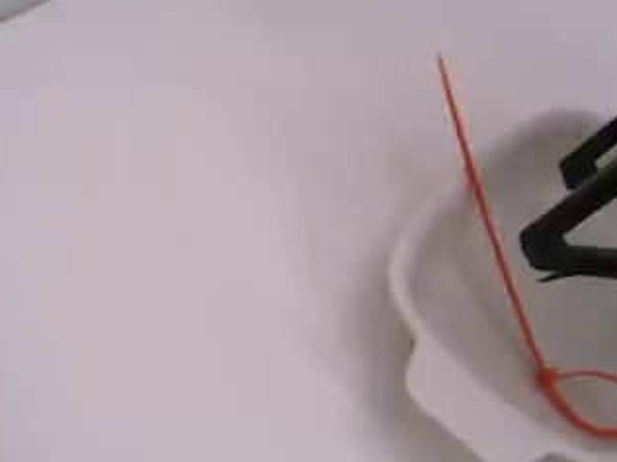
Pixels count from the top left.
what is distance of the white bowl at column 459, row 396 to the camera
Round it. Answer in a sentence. The white bowl at column 459, row 396 has a depth from the camera of 0.29 m.
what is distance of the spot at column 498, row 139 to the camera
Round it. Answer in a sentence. The spot at column 498, row 139 has a depth from the camera of 0.39 m.
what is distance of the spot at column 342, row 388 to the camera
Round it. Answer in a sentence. The spot at column 342, row 388 has a depth from the camera of 0.33 m.
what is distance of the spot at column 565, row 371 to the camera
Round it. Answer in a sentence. The spot at column 565, row 371 has a depth from the camera of 0.36 m.
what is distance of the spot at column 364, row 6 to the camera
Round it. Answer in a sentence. The spot at column 364, row 6 has a depth from the camera of 0.51 m.
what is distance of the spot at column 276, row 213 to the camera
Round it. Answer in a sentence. The spot at column 276, row 213 has a depth from the camera of 0.39 m.
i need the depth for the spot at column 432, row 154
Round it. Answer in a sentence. From the lens, the spot at column 432, row 154 is about 0.44 m away.
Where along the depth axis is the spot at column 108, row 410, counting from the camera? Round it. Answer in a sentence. Judging by eye, the spot at column 108, row 410 is 0.30 m from the camera.
